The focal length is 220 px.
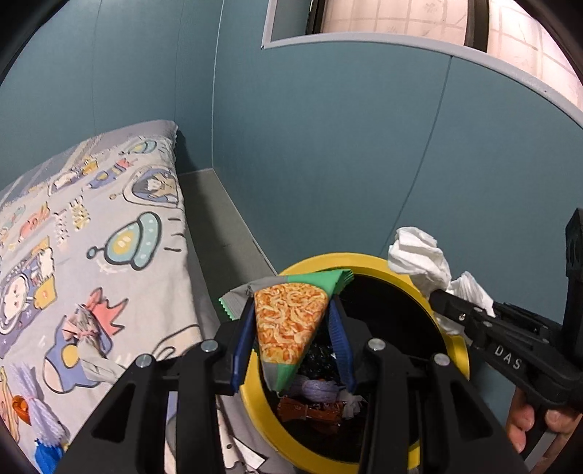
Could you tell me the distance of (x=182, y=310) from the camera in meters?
0.273

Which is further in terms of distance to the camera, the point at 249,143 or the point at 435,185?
the point at 249,143

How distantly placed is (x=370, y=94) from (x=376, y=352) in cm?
41.8

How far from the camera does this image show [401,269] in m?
0.148

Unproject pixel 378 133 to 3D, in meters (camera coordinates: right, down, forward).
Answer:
(0.155, -0.204, 0.339)

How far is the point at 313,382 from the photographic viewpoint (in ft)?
1.093

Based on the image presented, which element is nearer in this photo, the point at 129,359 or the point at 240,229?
the point at 129,359

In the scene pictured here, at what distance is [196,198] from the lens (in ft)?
4.242

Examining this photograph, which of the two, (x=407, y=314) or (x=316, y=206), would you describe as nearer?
(x=407, y=314)

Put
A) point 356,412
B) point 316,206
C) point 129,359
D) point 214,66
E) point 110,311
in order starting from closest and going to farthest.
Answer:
point 129,359 < point 110,311 < point 356,412 < point 316,206 < point 214,66

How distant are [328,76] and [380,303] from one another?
468 mm

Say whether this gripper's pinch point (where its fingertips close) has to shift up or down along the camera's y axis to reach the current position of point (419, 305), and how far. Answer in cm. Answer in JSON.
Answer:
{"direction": "down", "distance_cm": 4.5}

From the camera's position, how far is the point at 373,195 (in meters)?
0.397

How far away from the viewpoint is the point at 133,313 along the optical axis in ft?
0.808

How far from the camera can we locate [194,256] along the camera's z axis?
0.392 metres

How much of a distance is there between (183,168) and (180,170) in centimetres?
2.4

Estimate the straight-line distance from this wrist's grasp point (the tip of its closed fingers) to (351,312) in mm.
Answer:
223

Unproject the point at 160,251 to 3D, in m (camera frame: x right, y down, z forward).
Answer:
(-0.224, 0.007, 0.337)

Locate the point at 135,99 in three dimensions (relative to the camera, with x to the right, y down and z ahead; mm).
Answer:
(-1001, -948, 929)

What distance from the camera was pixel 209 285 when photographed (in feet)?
2.843

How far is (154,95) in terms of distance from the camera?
38.81 inches

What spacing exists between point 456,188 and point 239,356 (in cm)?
33.4

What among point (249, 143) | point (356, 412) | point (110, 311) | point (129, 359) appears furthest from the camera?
point (249, 143)

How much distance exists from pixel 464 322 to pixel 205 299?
1.084 ft

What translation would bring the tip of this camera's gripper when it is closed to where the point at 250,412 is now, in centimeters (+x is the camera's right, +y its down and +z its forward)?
(-3.3, 9.9, 1.3)

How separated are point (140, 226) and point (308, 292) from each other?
1.328 ft

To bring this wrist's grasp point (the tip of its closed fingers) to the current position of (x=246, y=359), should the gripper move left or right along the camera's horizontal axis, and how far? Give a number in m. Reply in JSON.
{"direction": "left", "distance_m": 0.018}
